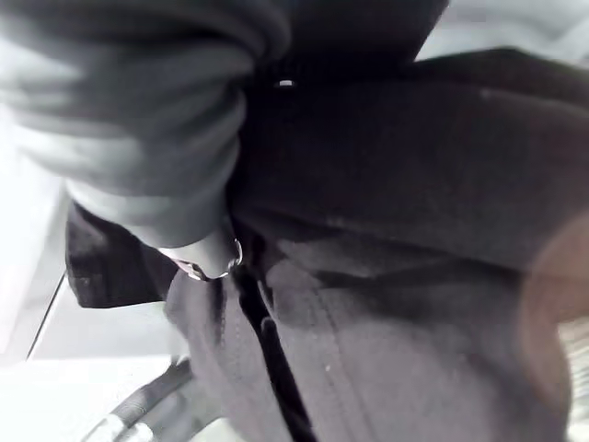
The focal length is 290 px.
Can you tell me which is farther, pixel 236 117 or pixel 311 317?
pixel 311 317

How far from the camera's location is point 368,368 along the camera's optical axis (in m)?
0.080

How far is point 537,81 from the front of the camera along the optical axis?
3.06 inches

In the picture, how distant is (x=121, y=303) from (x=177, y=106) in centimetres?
11.4

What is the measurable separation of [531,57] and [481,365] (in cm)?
8.4

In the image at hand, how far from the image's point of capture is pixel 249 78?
0.274 feet

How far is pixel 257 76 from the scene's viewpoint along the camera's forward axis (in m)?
0.084

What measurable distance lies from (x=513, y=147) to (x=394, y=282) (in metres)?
0.046

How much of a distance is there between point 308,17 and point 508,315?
3.86 inches

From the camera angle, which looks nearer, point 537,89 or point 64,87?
point 64,87

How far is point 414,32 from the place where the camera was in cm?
8.4

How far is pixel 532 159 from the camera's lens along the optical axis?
7.4 cm

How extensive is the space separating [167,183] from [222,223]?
0.068 ft

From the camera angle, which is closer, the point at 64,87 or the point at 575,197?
the point at 64,87

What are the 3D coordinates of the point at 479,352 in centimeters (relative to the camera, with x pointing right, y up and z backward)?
(5.0, -3.0, -7.3)

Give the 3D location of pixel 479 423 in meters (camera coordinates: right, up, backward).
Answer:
(0.048, -0.045, -0.069)

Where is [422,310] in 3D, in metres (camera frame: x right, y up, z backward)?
(0.038, -0.020, -0.078)

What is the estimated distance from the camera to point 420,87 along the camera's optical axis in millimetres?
81

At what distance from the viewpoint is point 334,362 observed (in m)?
0.083

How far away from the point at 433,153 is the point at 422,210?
0.052 feet

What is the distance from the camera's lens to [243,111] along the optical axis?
6.4cm
